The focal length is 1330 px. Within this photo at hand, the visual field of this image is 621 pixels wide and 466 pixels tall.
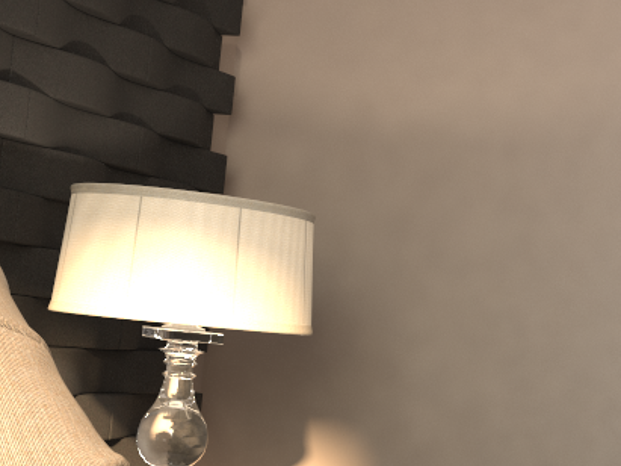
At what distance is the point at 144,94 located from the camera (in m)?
3.21

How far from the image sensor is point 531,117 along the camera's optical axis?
335 centimetres

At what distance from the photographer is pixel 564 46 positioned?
10.9ft

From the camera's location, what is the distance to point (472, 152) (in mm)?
3404

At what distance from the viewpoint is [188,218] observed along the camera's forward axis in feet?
7.82

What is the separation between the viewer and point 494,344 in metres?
3.33

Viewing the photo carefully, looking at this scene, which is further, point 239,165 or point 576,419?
point 239,165

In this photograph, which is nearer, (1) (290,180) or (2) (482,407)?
(2) (482,407)

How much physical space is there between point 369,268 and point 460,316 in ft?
0.90

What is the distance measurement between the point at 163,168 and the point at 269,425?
2.40 ft

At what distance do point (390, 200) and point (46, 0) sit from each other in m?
1.03

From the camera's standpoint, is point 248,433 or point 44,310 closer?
point 44,310

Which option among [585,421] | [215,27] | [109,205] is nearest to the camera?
[109,205]

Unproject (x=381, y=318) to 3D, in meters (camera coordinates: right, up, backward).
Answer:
(0.18, -0.22, -3.46)

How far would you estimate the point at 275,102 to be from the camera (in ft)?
12.0

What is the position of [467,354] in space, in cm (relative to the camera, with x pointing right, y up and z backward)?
(39, -30, -335)

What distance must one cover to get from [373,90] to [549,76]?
1.54 feet

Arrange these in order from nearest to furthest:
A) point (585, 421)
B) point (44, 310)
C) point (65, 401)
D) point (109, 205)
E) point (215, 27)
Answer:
point (65, 401) → point (109, 205) → point (44, 310) → point (585, 421) → point (215, 27)

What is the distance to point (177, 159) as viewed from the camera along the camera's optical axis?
11.0 ft

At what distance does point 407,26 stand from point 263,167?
0.53 m

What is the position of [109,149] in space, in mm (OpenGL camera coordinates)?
(-416, 176, -3059)

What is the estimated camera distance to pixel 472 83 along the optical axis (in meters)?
3.42

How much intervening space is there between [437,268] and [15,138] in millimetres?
1100
